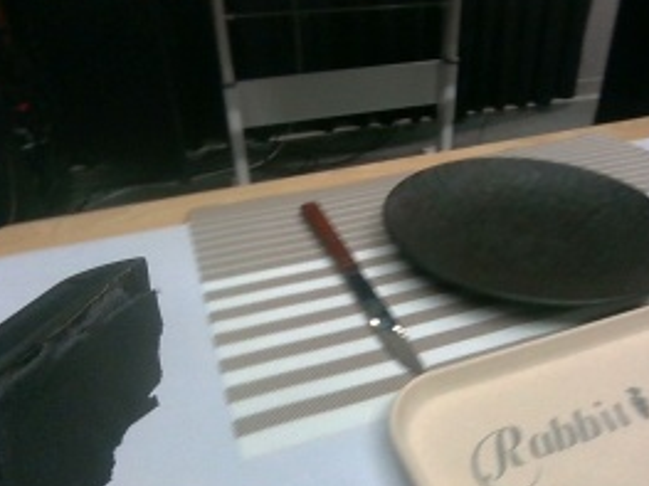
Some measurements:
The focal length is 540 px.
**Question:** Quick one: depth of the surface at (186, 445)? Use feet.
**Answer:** Approximately 0.8 feet.

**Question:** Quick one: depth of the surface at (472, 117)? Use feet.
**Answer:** Approximately 8.2 feet.

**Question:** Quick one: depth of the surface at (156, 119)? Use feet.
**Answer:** Approximately 5.5 feet.

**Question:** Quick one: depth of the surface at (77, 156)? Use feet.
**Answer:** Approximately 6.4 feet.

